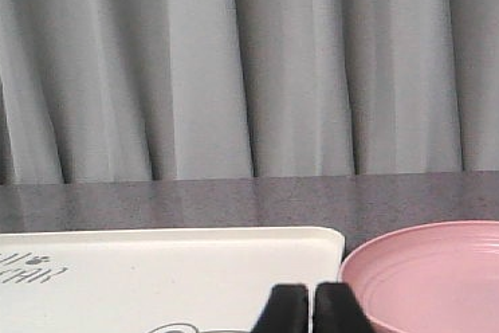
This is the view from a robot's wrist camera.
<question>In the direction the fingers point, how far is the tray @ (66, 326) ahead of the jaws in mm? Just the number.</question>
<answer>293</answer>
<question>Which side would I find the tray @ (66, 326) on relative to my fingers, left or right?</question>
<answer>left</answer>
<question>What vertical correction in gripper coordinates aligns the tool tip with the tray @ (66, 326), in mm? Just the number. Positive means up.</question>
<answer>-200</answer>
